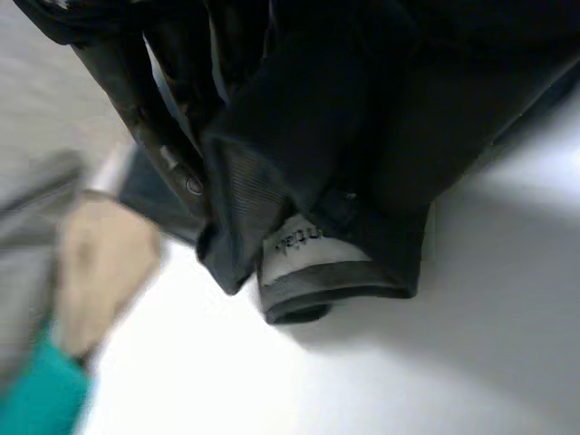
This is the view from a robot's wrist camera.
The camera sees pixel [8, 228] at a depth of 0.342 metres.
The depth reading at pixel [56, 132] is 0.572 metres.
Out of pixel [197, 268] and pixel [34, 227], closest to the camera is pixel [197, 268].
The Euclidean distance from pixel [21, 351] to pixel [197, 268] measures 0.163 metres.
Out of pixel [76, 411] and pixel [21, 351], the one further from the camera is pixel [21, 351].
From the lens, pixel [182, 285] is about 0.239 metres away.
